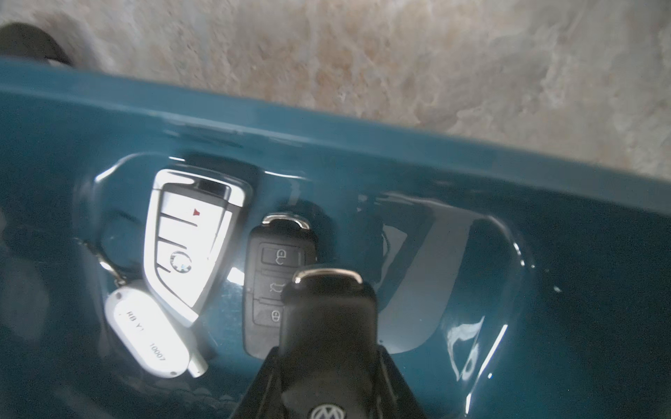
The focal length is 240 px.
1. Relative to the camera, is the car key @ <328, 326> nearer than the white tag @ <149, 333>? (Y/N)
Y.
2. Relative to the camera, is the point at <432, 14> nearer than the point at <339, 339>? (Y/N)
N.
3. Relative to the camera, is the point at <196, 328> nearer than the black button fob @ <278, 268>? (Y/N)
N.
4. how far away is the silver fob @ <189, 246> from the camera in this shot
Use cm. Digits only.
11.0
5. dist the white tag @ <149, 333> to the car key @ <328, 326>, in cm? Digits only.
10.7
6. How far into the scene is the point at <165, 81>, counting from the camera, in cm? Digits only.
11.0
